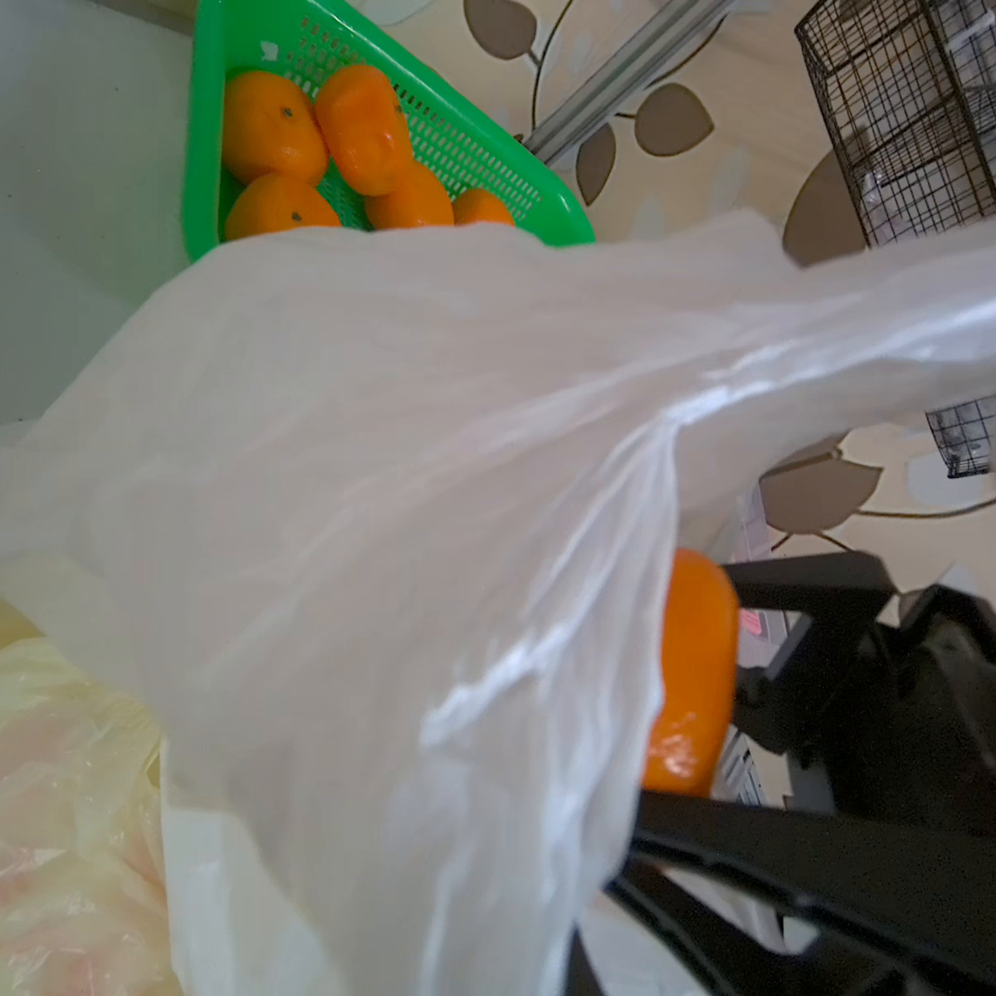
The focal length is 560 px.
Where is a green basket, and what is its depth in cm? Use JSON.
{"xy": [300, 39], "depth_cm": 37.3}
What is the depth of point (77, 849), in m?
0.259
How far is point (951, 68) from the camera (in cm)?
45.9
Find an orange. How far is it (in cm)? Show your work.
Pixel: (273, 139)
Edge pixels: (273, 172), (277, 76)
Apparent size = sqrt((277 - 273)**2 + (172 - 76)**2) = 96 px
Real size ~ 6.5 cm
Distance = focal length * real size / apparent size = 560 * 6.5 / 96 = 37.9 cm
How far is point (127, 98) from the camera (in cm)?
36.1
